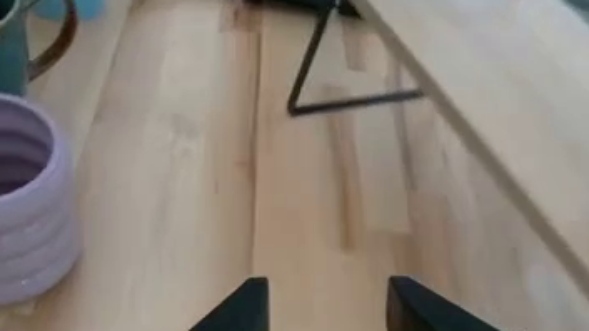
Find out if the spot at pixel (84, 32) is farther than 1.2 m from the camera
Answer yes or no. No
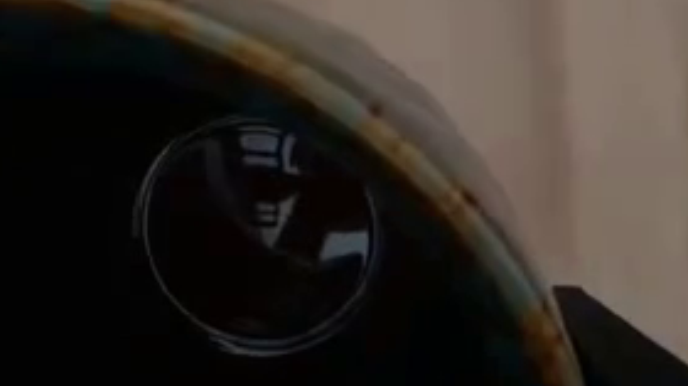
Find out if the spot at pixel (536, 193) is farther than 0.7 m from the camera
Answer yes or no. No
